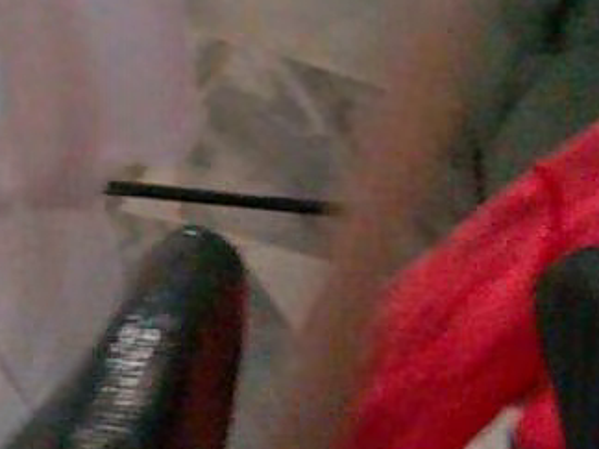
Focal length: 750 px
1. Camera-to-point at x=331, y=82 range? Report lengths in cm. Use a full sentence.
The camera sees the point at x=331, y=82 at a depth of 100.9 cm.
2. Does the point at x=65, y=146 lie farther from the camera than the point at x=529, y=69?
no
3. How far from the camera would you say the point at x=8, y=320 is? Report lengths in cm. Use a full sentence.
The point at x=8, y=320 is at a depth of 40.8 cm.
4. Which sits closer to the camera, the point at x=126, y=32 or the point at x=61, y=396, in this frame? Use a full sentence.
Looking at the point at x=126, y=32 and the point at x=61, y=396, what sits nearer the lens is the point at x=61, y=396.
